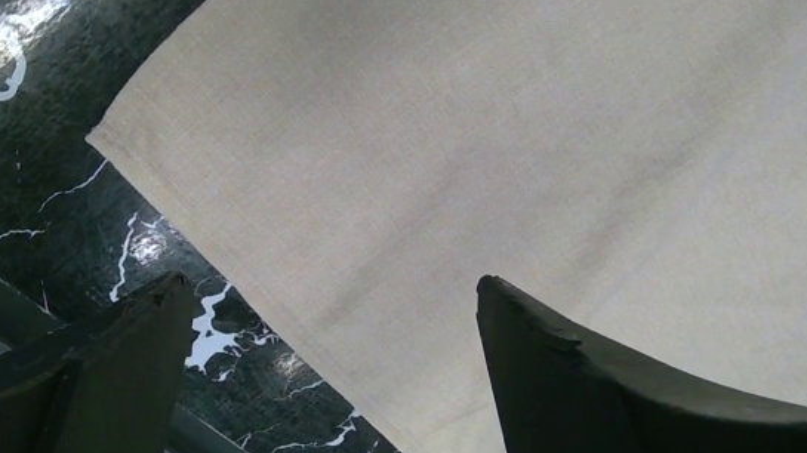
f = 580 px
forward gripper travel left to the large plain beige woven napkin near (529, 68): 12 cm
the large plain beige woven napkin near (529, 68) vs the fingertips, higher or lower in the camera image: higher
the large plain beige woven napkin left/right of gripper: right
